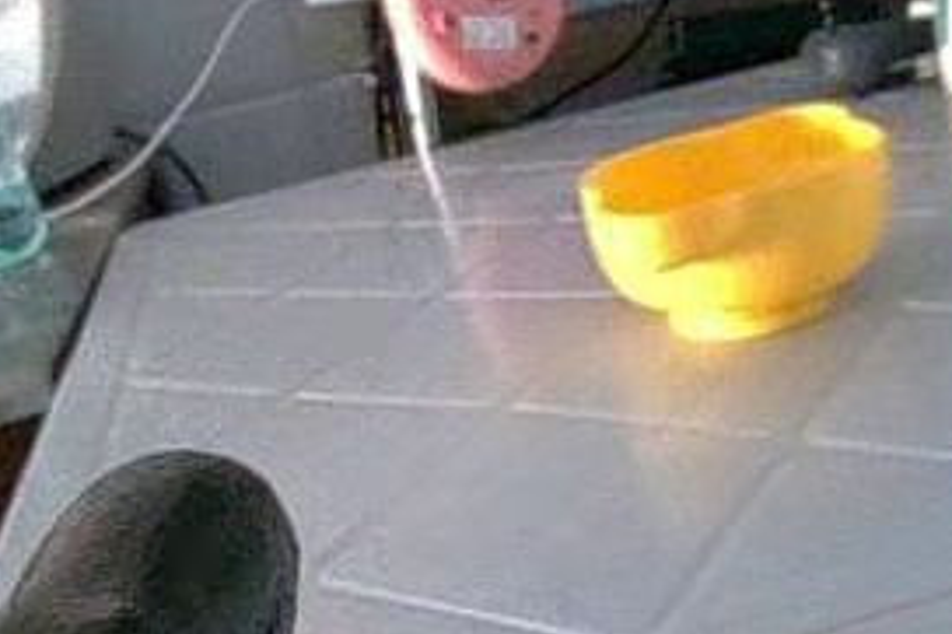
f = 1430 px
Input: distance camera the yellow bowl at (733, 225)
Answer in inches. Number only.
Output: 16.5
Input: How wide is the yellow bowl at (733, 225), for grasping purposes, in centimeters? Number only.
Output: 9.3
